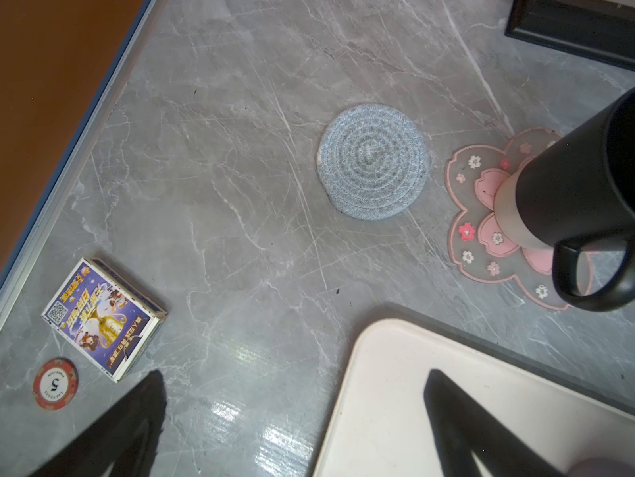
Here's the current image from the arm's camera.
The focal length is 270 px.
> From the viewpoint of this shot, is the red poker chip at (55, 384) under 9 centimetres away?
No.
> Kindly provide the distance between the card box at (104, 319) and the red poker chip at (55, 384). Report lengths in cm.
About 8 centimetres.
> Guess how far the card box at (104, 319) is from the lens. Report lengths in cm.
About 22 centimetres.
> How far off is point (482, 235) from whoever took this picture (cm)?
About 25 centimetres.
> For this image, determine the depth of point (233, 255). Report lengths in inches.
About 10 inches.
